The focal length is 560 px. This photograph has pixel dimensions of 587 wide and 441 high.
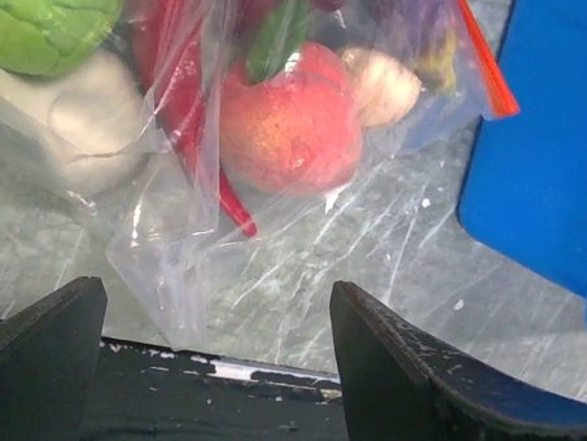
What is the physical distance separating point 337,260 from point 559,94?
169 mm

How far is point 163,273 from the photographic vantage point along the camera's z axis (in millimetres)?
288

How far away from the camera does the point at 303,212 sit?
1.067ft

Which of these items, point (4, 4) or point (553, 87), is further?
point (553, 87)

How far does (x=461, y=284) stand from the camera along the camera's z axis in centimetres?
45.4

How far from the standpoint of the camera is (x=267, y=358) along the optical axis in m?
0.35

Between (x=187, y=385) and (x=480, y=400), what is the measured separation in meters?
0.27

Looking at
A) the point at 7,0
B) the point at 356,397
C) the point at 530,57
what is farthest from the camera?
the point at 530,57

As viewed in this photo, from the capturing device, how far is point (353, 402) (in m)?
0.12

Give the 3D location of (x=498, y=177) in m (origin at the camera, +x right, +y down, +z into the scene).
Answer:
(0.136, -0.029, 0.390)

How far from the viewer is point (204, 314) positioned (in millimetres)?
315

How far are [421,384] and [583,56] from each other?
1.065 feet

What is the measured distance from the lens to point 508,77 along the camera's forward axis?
0.39 metres

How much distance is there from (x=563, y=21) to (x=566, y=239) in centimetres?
13.3

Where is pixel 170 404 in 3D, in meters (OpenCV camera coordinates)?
(-0.071, 0.106, 0.315)

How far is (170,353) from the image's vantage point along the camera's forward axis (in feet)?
1.01

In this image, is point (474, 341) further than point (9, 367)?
Yes
